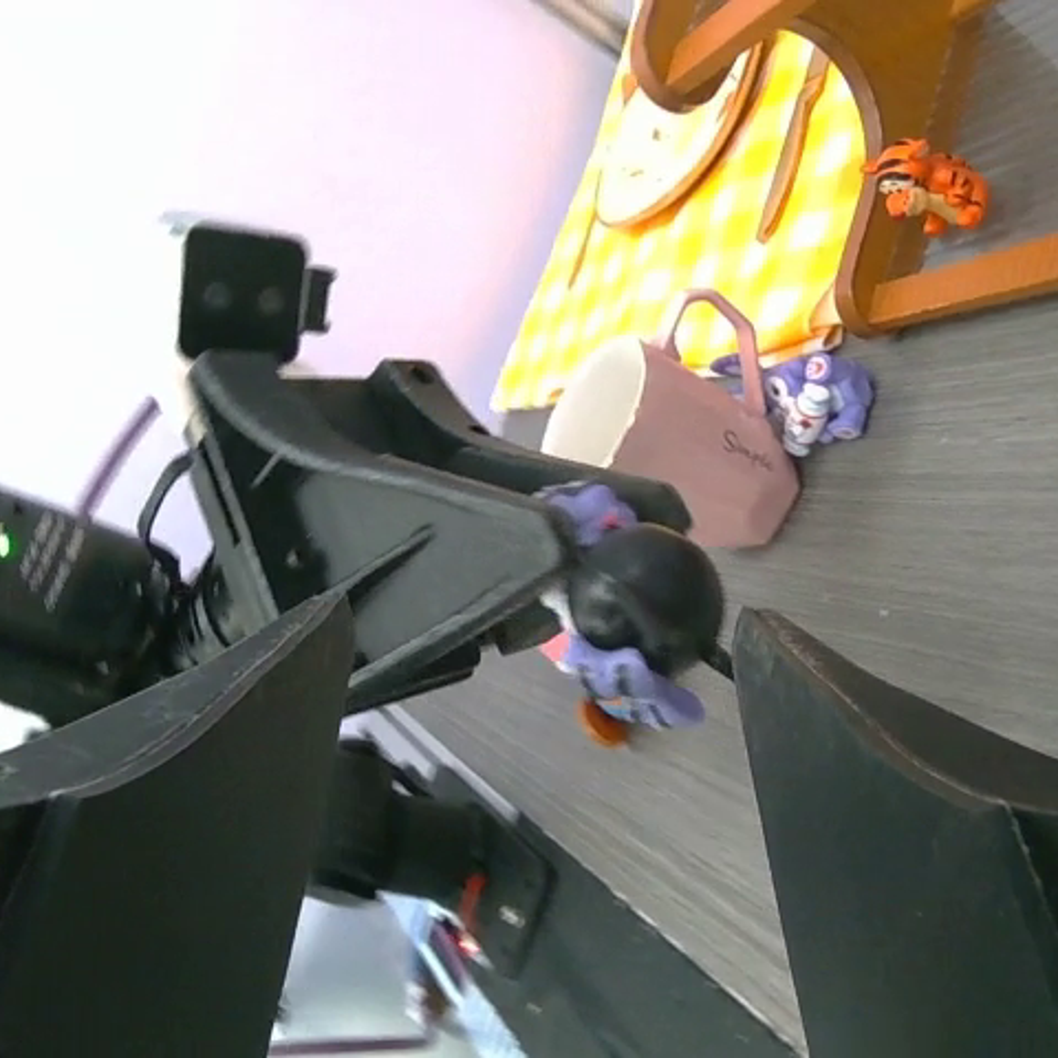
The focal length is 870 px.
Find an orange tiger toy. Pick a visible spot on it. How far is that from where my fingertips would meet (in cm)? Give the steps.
Where the fingertips would meet: at (538, 632), depth ≈ 14.9 cm
Orange tiger toy: at (926, 181), depth ≈ 34.9 cm
Forward = object depth − fingertip depth = 34.9 − 14.9 = 20.0 cm
Right of the fingertips ≈ 15.5 cm
Down from the fingertips ≈ -15.9 cm
Distance = √(forward² + right² + down²) = √(20.0² + 15.5² + (-15.9)²) = 29.9 cm
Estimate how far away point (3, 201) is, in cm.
68.2
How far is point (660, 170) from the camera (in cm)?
67.5
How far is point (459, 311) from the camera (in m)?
0.849
